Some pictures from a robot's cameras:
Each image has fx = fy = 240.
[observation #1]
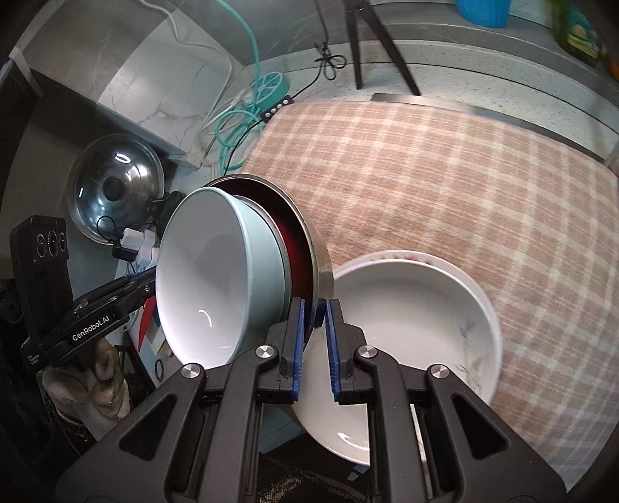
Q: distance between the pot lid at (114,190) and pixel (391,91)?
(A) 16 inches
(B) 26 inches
(B)
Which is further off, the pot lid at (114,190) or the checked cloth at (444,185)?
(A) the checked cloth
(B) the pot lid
(B)
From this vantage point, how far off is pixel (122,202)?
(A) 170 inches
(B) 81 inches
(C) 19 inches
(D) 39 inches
(C)
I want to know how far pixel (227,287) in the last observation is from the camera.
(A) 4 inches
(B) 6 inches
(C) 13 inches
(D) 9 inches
(B)
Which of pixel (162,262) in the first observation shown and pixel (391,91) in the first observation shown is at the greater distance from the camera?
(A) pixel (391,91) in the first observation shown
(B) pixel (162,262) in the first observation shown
(A)
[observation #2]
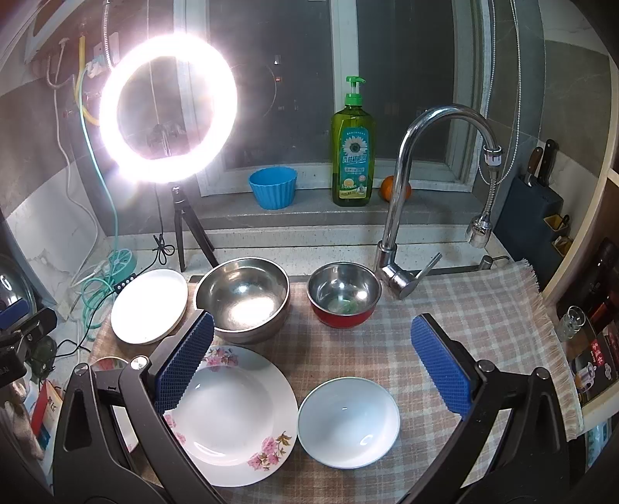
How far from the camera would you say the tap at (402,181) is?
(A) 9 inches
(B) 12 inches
(B)
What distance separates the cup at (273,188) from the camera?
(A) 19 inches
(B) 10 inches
(A)
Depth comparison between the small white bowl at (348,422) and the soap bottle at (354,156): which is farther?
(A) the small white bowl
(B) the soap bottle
(B)
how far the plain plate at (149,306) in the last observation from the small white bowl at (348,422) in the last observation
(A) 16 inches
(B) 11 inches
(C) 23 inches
(A)
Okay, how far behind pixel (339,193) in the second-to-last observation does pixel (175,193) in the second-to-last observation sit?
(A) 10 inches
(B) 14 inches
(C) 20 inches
(A)
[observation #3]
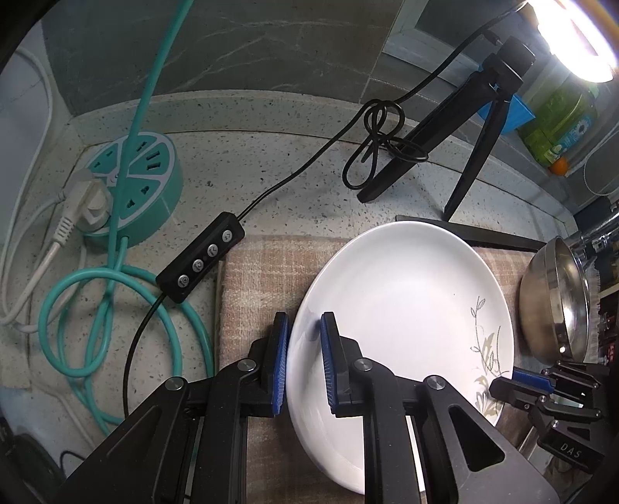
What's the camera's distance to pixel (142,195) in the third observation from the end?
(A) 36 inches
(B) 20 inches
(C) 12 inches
(B)
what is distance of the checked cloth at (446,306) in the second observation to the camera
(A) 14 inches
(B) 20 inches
(A)
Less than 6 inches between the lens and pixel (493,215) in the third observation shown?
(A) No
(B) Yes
(A)
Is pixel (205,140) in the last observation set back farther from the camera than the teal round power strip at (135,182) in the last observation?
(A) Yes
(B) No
(A)
